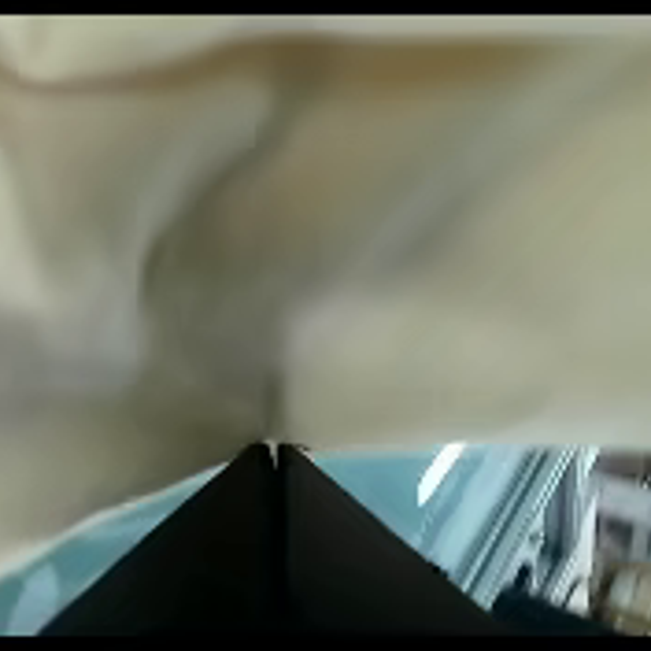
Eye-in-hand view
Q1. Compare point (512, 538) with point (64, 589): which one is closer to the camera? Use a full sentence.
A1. In this photo, of point (512, 538) and point (64, 589), the one closer to the camera is point (64, 589).

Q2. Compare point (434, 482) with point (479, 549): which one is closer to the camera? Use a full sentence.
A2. In this photo, of point (434, 482) and point (479, 549), the one closer to the camera is point (434, 482).

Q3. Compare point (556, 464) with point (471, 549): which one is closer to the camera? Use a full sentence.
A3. In this photo, of point (556, 464) and point (471, 549), the one closer to the camera is point (471, 549).

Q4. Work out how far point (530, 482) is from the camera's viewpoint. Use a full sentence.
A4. Along the camera's viewing axis, point (530, 482) is 513 mm out.

